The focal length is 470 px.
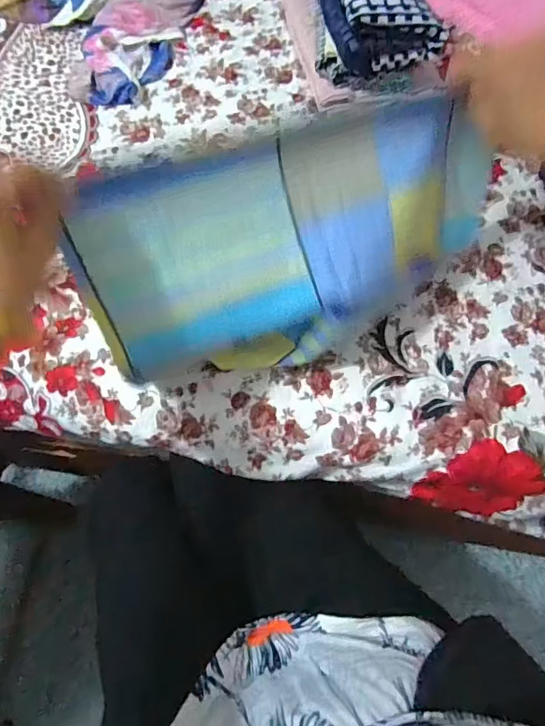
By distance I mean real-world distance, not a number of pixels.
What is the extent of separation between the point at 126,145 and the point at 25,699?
2.657 ft

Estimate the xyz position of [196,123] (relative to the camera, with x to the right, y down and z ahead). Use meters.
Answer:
(-0.097, -0.306, 0.594)

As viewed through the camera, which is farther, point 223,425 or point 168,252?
point 223,425

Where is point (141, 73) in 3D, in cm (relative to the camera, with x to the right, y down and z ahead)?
(-17.6, -39.1, 62.6)

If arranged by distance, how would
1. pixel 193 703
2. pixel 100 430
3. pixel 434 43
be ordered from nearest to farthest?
pixel 193 703
pixel 100 430
pixel 434 43

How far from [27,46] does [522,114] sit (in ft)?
2.182

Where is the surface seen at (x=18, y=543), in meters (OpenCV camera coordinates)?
(-0.411, 0.292, 0.778)

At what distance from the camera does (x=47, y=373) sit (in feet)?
1.489

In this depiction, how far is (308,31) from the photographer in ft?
2.103

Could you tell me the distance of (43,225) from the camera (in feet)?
0.934

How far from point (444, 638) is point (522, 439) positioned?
188 millimetres

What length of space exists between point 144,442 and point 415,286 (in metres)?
0.314

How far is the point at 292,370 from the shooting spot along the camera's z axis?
0.460 meters

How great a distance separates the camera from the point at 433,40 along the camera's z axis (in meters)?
0.544

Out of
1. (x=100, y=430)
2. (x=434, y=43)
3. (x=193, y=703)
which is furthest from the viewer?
(x=434, y=43)

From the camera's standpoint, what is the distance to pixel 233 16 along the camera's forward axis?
68.9cm

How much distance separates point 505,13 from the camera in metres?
0.660

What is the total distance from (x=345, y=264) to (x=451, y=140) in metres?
0.146

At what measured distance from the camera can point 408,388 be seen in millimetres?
448

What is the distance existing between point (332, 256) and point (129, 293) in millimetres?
157

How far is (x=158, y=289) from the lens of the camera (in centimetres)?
34.7

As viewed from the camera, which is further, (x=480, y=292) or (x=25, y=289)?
(x=480, y=292)

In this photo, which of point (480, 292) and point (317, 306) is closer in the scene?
point (317, 306)
